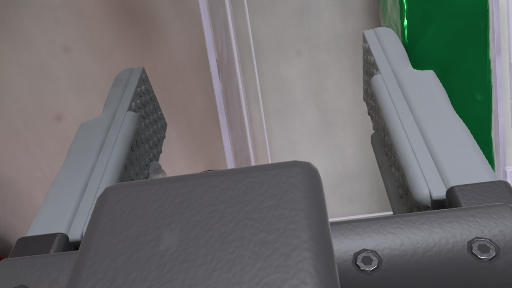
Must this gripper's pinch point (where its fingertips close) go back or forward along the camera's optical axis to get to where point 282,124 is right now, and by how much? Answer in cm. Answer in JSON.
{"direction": "forward", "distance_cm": 5.2}

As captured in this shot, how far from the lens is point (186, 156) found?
0.707 ft

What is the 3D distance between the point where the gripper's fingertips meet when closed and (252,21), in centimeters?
5.5

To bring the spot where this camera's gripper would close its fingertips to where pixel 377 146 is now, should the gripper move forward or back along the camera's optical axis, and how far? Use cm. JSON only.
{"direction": "back", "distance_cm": 2.4}

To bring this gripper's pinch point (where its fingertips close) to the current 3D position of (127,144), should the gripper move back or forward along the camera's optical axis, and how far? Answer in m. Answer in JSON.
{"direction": "back", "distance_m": 0.035}

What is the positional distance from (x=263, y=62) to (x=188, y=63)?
3.6 cm

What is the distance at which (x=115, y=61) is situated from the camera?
0.685 feet

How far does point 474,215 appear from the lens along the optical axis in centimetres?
7.0

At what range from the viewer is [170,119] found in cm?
21.2

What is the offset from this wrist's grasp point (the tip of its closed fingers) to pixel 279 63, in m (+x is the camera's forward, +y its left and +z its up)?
(0.046, -0.011, 0.015)

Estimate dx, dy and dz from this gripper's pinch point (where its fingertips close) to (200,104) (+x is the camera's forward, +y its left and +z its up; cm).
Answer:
(5.3, 2.8, -0.4)

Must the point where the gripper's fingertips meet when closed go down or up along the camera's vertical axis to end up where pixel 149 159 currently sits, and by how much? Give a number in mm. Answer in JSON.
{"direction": "down", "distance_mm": 28}

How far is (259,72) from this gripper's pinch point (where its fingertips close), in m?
0.049

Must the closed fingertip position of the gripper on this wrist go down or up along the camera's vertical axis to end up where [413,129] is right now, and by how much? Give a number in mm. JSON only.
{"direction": "down", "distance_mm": 20}

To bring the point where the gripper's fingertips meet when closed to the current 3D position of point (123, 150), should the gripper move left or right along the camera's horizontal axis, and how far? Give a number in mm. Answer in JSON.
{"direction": "left", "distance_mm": 38}

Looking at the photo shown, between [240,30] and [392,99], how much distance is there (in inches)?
4.20

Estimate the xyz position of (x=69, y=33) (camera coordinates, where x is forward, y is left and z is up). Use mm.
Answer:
(208, 91, 54)

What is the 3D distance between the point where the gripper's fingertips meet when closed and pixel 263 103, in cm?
5.0

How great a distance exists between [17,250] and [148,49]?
132 mm

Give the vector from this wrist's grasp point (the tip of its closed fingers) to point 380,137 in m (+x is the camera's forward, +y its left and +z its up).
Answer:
(-0.023, -0.039, -0.021)
